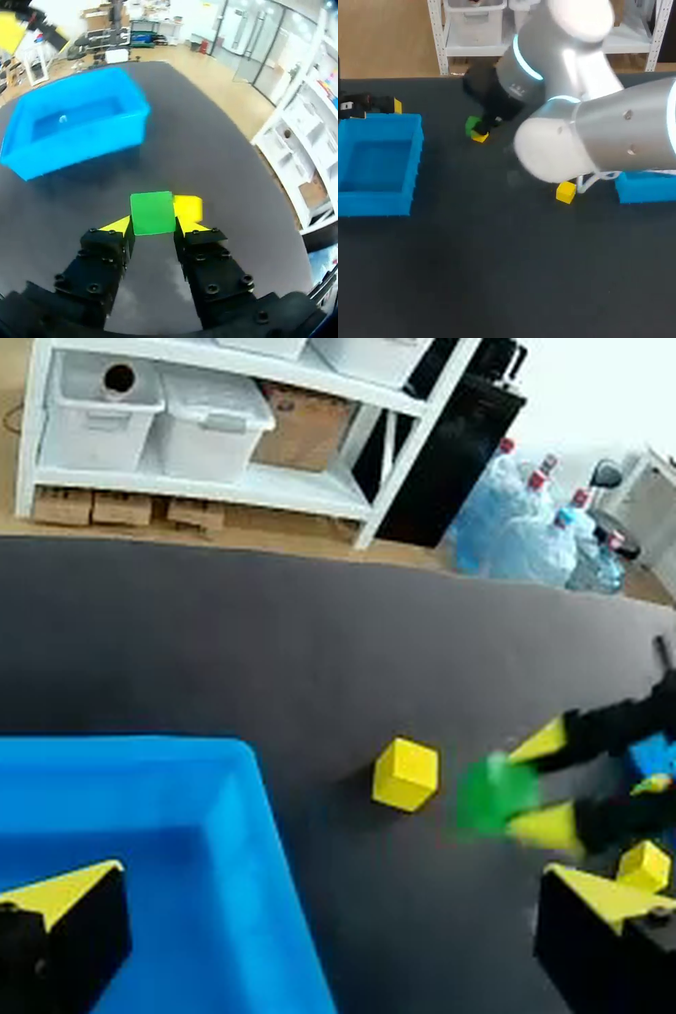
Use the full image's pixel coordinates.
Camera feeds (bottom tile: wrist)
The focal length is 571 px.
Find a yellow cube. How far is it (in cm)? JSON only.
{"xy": [404, 775], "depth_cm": 33.4}
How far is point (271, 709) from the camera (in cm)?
36.3
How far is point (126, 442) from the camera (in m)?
1.353
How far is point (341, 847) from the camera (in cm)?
31.5
